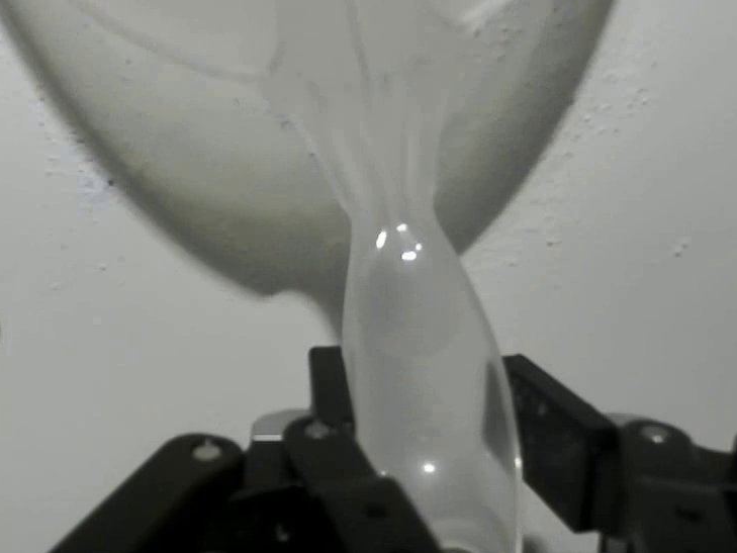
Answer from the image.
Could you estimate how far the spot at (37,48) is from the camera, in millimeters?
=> around 209mm
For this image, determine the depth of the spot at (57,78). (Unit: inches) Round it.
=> around 8in
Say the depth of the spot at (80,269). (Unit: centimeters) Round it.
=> around 22cm
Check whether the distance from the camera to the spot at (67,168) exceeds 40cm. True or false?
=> false
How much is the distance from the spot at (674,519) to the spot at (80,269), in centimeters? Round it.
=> around 18cm
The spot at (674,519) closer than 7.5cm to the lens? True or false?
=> false
